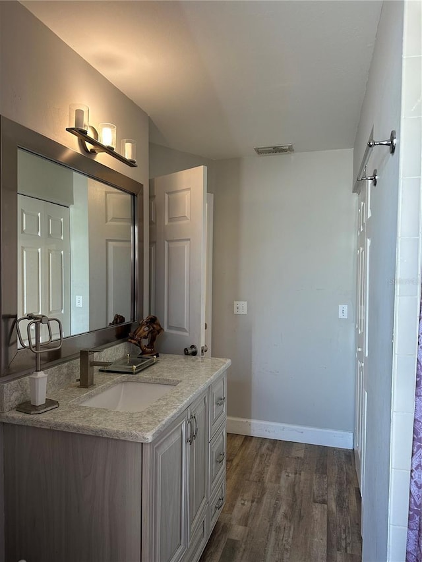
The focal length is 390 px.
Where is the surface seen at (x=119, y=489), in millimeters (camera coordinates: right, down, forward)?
(-304, 696, 1298)

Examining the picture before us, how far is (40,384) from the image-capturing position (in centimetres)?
142

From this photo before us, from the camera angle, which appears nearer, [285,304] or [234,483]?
[234,483]

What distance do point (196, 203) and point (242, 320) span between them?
1351 mm

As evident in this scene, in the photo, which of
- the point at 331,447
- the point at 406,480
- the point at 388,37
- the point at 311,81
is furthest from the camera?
the point at 331,447

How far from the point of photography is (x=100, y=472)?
1.32m

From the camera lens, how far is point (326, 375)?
3.16m

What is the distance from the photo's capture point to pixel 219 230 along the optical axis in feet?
11.2

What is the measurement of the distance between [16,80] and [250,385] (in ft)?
8.97

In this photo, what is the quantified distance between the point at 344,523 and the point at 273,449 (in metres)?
0.94

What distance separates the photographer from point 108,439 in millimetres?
1300

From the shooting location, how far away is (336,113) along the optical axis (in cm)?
246

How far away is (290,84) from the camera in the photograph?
209 cm

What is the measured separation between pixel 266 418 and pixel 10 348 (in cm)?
243

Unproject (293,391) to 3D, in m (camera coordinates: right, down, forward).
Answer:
(0.68, 0.92, 3.25)

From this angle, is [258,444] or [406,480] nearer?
[406,480]

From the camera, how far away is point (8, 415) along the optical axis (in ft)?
4.54

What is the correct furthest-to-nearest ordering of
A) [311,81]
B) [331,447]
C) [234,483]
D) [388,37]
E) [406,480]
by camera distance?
[331,447], [234,483], [311,81], [388,37], [406,480]

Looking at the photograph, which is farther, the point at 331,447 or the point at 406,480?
the point at 331,447

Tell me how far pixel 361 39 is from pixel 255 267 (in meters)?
1.90

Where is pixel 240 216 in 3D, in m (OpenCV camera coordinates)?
(0.25, -0.56, 3.36)

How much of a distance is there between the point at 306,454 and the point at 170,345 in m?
1.47

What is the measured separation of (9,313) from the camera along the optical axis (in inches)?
56.0
